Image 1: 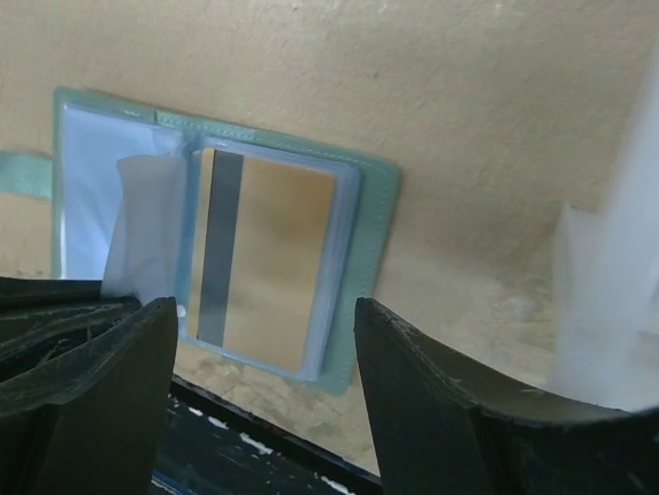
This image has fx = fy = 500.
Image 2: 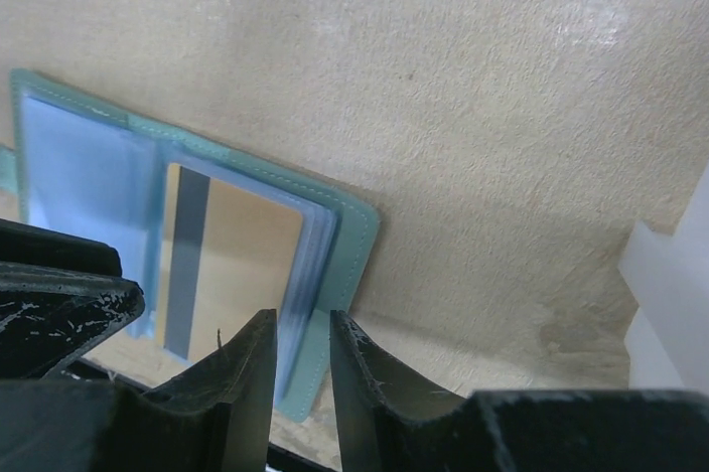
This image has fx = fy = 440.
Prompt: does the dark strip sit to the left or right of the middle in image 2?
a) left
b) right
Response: a

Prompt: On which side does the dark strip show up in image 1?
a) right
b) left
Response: b

